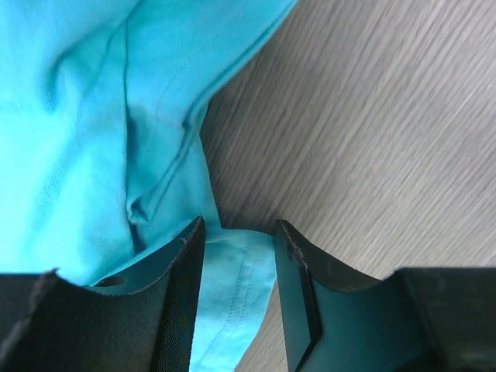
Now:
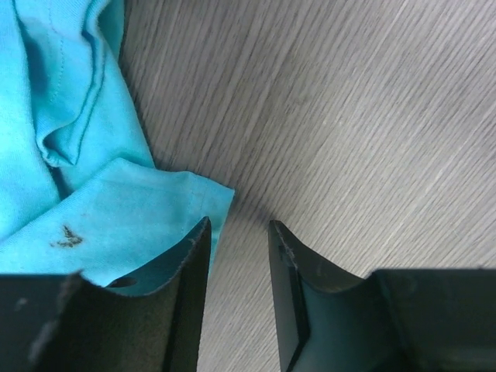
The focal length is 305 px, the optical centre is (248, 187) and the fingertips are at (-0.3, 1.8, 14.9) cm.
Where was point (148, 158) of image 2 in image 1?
[215, 218]
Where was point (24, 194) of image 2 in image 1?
[106, 247]
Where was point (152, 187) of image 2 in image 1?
[214, 241]
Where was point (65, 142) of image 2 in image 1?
[145, 202]
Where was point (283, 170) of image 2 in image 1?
[341, 236]
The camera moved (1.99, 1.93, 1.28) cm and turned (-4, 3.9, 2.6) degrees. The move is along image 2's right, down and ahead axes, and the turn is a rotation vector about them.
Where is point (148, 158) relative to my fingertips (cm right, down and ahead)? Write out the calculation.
In image 1: (215, 218)
Lens distortion: small
Without the rotation = (215, 218) rotated by (4, -3.9, -2.6) degrees = (195, 199)
Disparity in x = 195 − 148 = 47 px
Pixels from centre = 195 − 248 = -53 px
Depth = (focal length × move right − pixels from centre × move ahead) ÷ disparity = (305 × 1.99 − (-53) × 1.28) ÷ 47 = (606.95 − (-67.84)) ÷ 47 = 674.79 ÷ 47 = 14.4 cm
Right of the camera = (x − centre x) × depth ÷ focal length = (148 − 248) × 14.4 ÷ 305 = -4.7 cm
Down from the camera = (y − centre y) × depth ÷ focal length = (158 − 187) × 14.4 ÷ 305 = -1.4 cm
From the fingertips = (right, down, depth) − fingertips = (-4.7, -1.4, 14.4) − (-0.3, 1.8, 14.9) = (-4.4, -3.2, -0.5) cm
Between the fingers? no
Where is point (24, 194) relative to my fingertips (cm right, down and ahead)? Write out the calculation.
In image 1: (106, 247)
Lens distortion: small
Without the rotation = (106, 247) rotated by (4, -3.9, -2.6) degrees = (84, 234)
Disparity in x = 84 − 24 = 60 px
Pixels from centre = 84 − 248 = -164 px
Depth = (focal length × move right − pixels from centre × move ahead) ÷ disparity = (305 × 1.99 − (-164) × 1.28) ÷ 60 = (606.95 − (-209.92)) ÷ 60 = 816.87 ÷ 60 = 13.6 cm
Right of the camera = (x − centre x) × depth ÷ focal length = (24 − 248) × 13.6 ÷ 305 = -10.0 cm
Down from the camera = (y − centre y) × depth ÷ focal length = (194 − 187) × 13.6 ÷ 305 = 0.3 cm
From the fingertips = (right, down, depth) − fingertips = (-10.0, 0.3, 13.6) − (-0.3, 1.8, 14.9) = (-9.7, -1.5, -1.3) cm
Between the fingers? no
